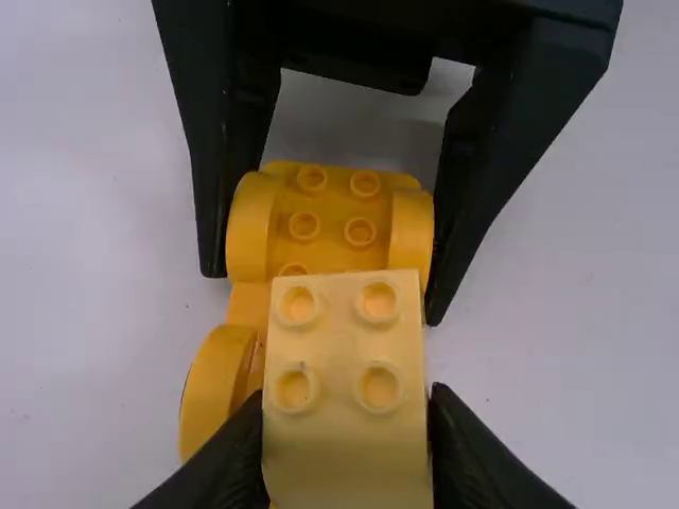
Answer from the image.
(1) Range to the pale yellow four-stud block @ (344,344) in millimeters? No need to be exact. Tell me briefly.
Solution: 82 millimeters.
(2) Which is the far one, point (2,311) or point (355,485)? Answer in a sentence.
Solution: My answer is point (2,311).
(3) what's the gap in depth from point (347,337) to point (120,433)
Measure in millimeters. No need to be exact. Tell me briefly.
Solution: 36 millimeters.
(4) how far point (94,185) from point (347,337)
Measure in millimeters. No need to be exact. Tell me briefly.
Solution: Estimated: 121 millimeters.
